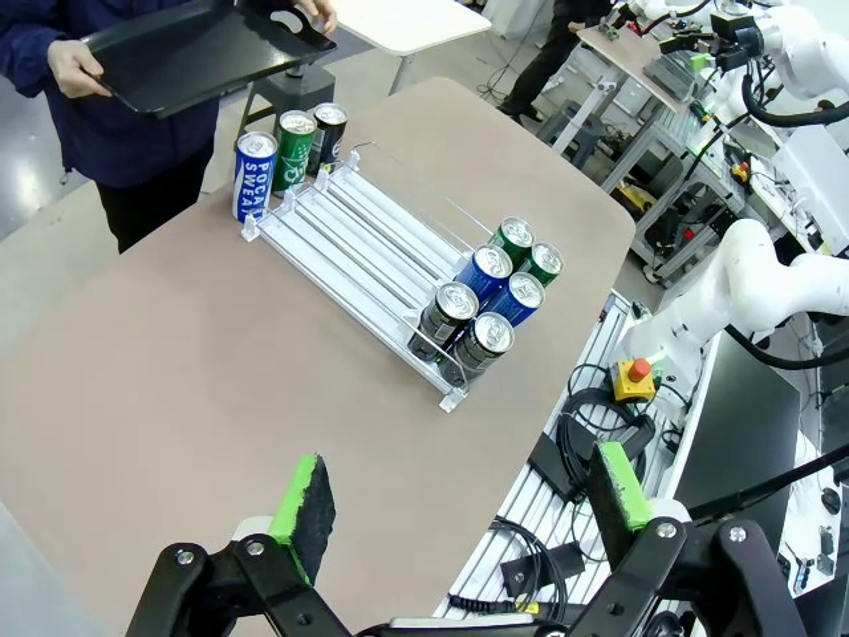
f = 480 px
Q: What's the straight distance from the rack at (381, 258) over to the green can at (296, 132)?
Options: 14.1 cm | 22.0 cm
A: 22.0 cm
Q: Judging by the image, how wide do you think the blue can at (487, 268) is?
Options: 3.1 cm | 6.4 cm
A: 6.4 cm
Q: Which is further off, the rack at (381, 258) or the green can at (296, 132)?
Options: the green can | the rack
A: the rack
